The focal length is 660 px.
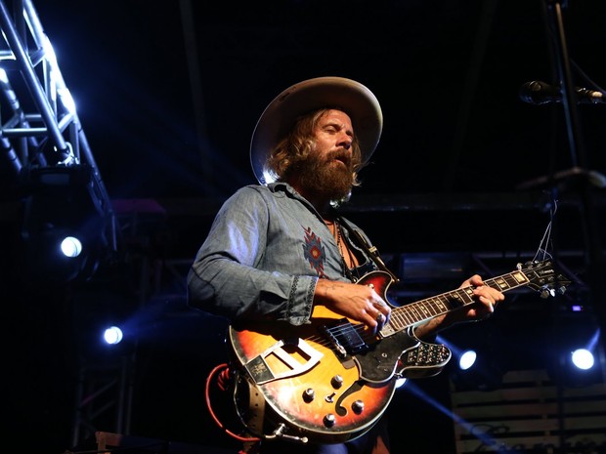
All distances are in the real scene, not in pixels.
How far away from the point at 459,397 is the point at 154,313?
402 cm

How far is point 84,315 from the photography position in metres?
7.02

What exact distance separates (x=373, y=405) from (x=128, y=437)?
1889 mm

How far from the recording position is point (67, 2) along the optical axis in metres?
6.22

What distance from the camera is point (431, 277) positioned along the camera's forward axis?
7.76 m

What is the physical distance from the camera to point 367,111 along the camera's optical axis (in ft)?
13.6

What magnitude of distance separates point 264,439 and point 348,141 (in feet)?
6.23

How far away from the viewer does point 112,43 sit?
22.1ft

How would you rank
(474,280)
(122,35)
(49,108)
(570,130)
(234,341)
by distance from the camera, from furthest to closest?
(122,35), (49,108), (474,280), (234,341), (570,130)

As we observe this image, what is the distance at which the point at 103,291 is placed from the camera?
702cm

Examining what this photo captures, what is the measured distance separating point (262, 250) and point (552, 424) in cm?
665

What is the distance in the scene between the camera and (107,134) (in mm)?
7711

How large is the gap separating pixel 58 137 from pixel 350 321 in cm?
397

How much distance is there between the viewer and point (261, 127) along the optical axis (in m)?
4.02

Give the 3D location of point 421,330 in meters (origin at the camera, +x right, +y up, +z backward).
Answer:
(0.58, -0.51, -3.25)

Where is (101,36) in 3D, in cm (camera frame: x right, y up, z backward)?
(-203, 191, -663)

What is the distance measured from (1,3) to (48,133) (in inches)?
48.4

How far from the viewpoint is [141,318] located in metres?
7.18

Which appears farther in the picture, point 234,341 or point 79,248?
point 79,248

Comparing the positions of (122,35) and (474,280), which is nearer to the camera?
(474,280)

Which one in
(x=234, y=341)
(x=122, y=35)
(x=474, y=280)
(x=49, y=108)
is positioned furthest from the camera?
(x=122, y=35)

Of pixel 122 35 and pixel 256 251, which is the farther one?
pixel 122 35

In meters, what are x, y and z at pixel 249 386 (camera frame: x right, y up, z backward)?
(-0.19, -0.58, -2.42)
